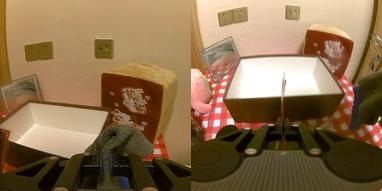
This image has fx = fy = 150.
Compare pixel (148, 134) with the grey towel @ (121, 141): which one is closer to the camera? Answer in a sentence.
Of the two, pixel (148, 134) and the grey towel @ (121, 141), the one nearest the camera is the grey towel @ (121, 141).
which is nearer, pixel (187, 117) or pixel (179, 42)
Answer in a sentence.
In the comparison between pixel (187, 117) and pixel (179, 42), the closer to the camera is pixel (179, 42).
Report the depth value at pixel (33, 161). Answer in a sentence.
Along the camera's viewing axis, pixel (33, 161) is 33.1 cm out.
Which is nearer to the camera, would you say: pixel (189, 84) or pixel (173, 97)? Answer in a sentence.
Comparing pixel (189, 84) with pixel (173, 97), the nearer to the camera is pixel (173, 97).
